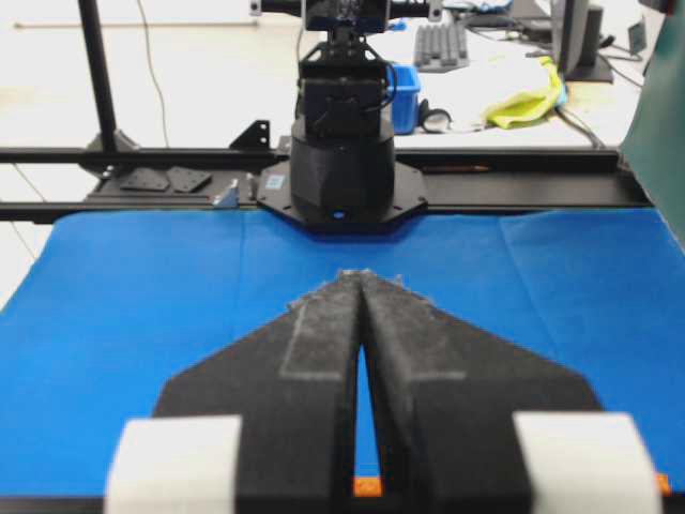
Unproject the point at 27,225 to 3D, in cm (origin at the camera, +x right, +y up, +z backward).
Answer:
(-36.2, 4.9, -81.1)

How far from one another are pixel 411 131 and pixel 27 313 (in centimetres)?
65.3

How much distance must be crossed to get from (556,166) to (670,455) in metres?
0.44

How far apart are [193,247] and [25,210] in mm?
229

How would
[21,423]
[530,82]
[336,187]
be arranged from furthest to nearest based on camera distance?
1. [530,82]
2. [336,187]
3. [21,423]

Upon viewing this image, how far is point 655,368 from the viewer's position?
0.56 meters

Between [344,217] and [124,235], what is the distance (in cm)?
23.4

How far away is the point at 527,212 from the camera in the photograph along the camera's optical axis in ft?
2.54

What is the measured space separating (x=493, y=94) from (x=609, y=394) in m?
0.72

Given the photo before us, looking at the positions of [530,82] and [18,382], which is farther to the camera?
[530,82]

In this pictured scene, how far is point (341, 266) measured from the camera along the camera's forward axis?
0.69 meters

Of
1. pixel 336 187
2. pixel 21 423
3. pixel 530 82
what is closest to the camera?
pixel 21 423

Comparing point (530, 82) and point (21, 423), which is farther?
point (530, 82)

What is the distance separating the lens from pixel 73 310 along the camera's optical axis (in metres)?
0.63

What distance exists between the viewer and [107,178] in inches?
33.38

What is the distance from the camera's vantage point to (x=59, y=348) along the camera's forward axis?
22.83 inches

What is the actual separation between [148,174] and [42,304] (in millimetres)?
264

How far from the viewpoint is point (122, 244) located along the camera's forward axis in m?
0.72

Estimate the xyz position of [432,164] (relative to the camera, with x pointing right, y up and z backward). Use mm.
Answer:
(116, 125, -849)

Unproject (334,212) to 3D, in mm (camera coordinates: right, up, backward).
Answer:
(-4, 57, -725)

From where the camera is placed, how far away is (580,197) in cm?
79.0

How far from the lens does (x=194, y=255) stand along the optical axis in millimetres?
703
